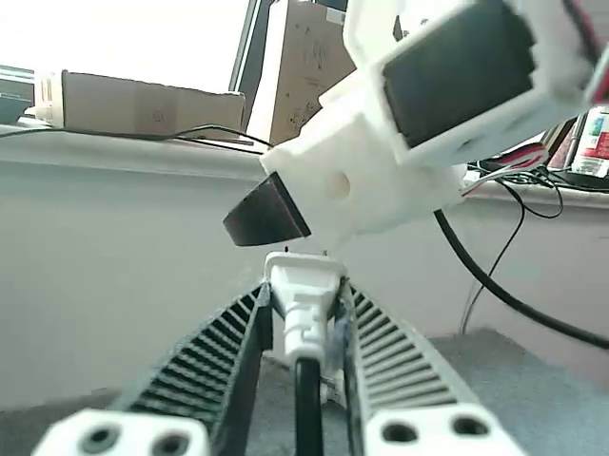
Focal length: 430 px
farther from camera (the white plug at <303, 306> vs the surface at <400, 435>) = the white plug at <303, 306>
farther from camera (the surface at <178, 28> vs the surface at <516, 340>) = the surface at <516, 340>
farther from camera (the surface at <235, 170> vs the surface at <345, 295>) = the surface at <235, 170>
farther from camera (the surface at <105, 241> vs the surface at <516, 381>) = the surface at <516, 381>
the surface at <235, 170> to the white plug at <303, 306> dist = 13 inches
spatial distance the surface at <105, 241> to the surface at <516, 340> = 29 inches
